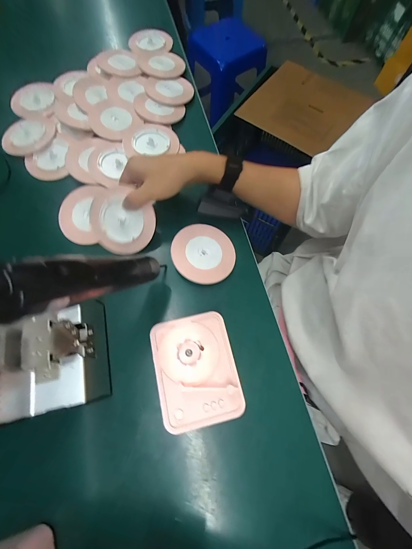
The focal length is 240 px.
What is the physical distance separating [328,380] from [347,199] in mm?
224

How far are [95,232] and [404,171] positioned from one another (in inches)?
15.08

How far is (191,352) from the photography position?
1.004ft

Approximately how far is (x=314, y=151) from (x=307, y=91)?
1.044ft

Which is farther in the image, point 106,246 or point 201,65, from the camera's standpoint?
point 201,65

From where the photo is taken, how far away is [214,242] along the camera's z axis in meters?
0.396

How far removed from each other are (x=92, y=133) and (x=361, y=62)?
1980 millimetres

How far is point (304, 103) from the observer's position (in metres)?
1.023

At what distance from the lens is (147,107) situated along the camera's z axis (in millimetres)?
477

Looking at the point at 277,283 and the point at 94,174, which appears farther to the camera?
the point at 277,283

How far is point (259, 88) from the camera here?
0.974 metres

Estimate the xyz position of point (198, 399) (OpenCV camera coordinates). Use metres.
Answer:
(-0.009, 0.148, 0.288)

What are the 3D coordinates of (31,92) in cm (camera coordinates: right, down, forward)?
(-35.5, -37.0, 49.4)

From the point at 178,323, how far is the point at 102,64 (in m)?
0.569

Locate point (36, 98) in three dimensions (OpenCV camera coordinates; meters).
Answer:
(-0.343, -0.354, 0.490)

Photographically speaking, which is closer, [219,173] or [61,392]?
[61,392]

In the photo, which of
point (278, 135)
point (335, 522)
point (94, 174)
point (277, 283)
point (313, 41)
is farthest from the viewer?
point (313, 41)

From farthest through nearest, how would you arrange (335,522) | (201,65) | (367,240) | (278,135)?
1. (201,65)
2. (278,135)
3. (335,522)
4. (367,240)

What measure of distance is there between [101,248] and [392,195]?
1.230 feet

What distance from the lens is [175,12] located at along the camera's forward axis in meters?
1.436

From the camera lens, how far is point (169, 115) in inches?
18.92

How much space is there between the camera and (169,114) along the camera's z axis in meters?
0.485

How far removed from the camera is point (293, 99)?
3.296 feet
